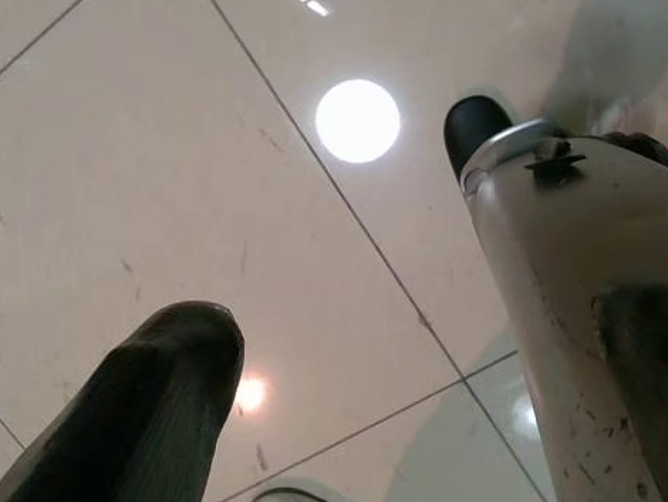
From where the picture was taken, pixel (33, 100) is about 651 mm away.
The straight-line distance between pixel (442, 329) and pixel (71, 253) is 440 mm.
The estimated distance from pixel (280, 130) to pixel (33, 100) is 274 mm.
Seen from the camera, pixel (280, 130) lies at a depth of 620 mm.
